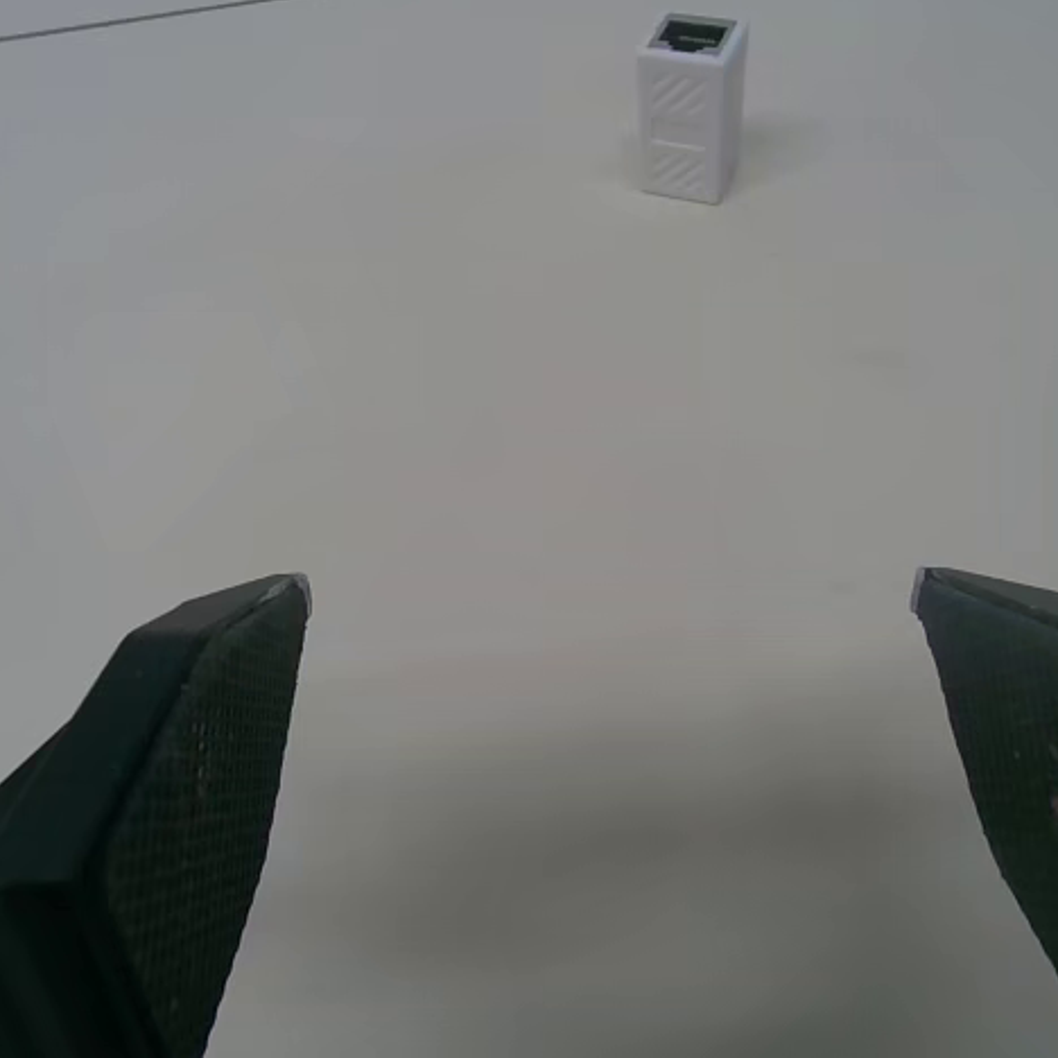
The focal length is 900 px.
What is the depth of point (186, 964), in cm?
6.7
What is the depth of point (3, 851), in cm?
5.7
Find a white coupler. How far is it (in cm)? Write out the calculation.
Position in the image: (690, 109)
Edges: (638, 106), (740, 111)
Size in the image = √((740 − 638)² + (111 − 106)²) = 102 px
Physical size ≈ 2.3 cm
Distance from the camera = focal length × physical size ÷ size in the image = 900 × 2.3 ÷ 102 = 20.3 cm
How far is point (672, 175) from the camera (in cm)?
21.0
